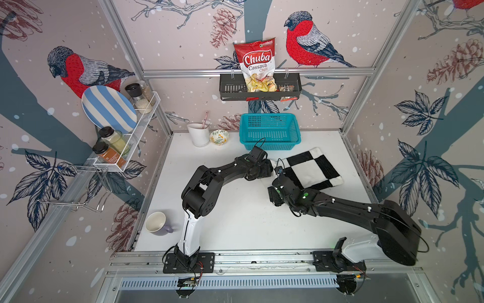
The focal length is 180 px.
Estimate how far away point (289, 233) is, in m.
0.830
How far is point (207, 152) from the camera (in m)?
1.144
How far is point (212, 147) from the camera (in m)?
1.154
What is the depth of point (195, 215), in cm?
55.1
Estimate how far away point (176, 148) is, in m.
1.158
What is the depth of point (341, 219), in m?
0.528
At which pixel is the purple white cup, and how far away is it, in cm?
(157, 219), 77.8 cm
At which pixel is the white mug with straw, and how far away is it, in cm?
(199, 132), 106.2 cm
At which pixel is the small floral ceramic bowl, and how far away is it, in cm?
(219, 137), 119.3 cm
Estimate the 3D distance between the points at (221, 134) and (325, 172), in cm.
66.2
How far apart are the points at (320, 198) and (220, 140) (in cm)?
74.8
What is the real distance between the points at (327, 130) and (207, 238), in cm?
99.0
